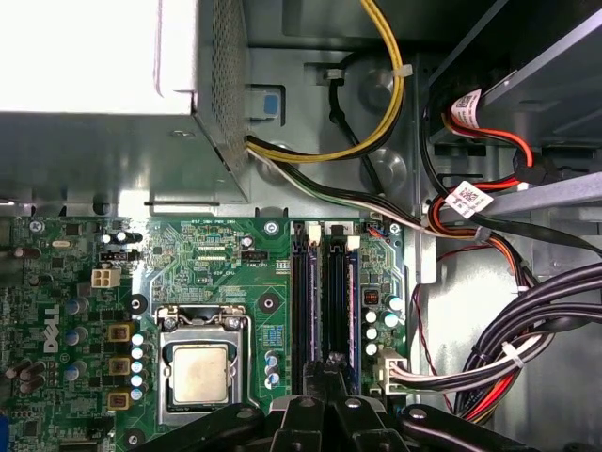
how far away is the dark bluish memory stick at (338, 301) from the green motherboard at (208, 255)
a. 0.078 metres b. 0.036 metres
Answer: a
Please tell me the depth of the processor socket at (199, 368) as seen from the camera.
a. 0.393 metres b. 0.205 metres c. 0.753 metres
Answer: b
The dark bluish memory stick at (338, 301) is it farther from camera than the spot at pixel (57, 17)?
a. No b. Yes
Answer: b
Give the 3D distance separating the processor socket at (199, 368) and the spot at pixel (57, 17).
a. 0.121 metres b. 0.177 metres
Answer: b
The spot at pixel (527, 360) to the spot at pixel (213, 212), how far?
a. 0.176 metres b. 0.092 metres c. 0.048 metres
Answer: a
